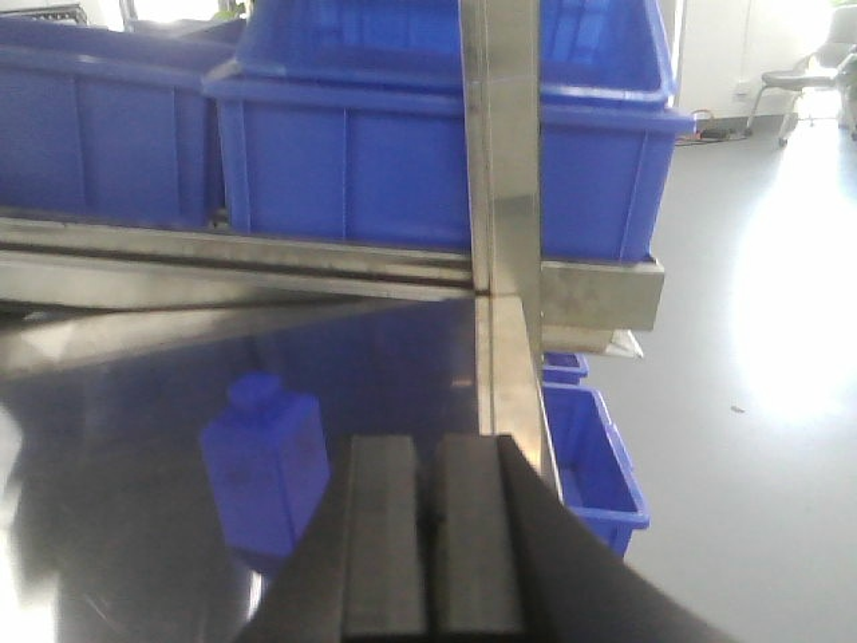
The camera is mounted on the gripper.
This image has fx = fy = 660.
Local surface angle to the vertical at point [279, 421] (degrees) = 65
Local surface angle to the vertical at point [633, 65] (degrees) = 26
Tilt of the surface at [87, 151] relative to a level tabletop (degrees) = 88
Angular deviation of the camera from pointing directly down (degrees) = 65
